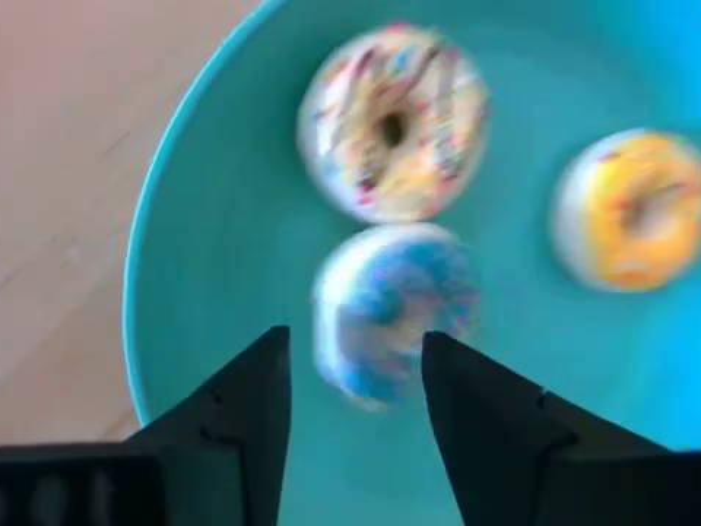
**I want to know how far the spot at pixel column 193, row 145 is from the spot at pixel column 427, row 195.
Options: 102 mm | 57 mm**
57 mm

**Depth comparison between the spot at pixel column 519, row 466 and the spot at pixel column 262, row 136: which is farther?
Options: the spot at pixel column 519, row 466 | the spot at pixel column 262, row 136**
the spot at pixel column 262, row 136

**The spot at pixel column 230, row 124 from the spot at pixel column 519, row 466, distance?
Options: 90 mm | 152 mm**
90 mm

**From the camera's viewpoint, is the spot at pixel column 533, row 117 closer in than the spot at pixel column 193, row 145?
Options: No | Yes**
No

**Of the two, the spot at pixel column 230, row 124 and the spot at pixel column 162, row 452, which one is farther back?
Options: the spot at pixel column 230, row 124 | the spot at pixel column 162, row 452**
the spot at pixel column 230, row 124

